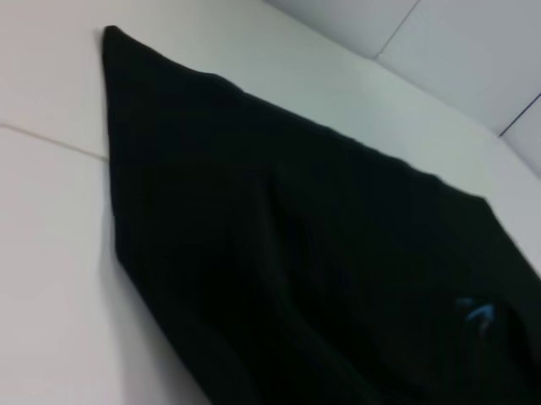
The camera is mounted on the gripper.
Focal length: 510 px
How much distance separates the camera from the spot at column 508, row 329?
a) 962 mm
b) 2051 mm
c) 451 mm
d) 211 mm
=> c
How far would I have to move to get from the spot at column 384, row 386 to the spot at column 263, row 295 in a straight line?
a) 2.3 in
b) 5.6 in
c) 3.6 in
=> c
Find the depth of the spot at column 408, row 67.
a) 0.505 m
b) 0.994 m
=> b
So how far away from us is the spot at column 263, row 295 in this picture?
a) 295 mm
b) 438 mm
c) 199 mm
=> a
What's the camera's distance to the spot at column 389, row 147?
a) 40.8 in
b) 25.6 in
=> b
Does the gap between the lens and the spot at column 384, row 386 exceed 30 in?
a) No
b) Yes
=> a
